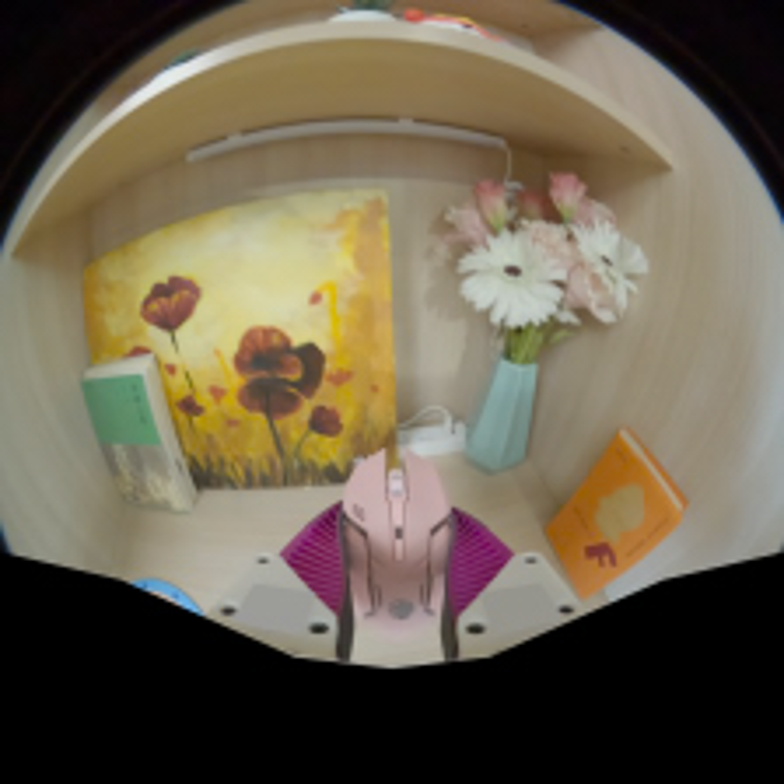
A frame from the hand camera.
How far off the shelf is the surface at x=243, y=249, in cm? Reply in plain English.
Its height is 33.9 cm.

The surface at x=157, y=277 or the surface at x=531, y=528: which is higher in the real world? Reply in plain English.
It's the surface at x=157, y=277.

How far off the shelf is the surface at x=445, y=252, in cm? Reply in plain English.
It's 31.0 cm up.

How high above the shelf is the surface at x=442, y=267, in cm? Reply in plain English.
It's 28.7 cm up.

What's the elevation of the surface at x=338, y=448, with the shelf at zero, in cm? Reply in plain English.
It's 7.2 cm up.

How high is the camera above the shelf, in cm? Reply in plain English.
It's 37.9 cm up.

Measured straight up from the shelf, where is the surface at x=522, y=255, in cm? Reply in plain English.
It's 33.6 cm up.

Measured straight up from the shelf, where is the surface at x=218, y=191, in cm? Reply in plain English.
It's 42.4 cm up.

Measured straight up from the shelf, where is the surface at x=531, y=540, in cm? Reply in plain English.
Its height is 0.0 cm.

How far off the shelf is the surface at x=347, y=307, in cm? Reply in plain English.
Its height is 25.8 cm.

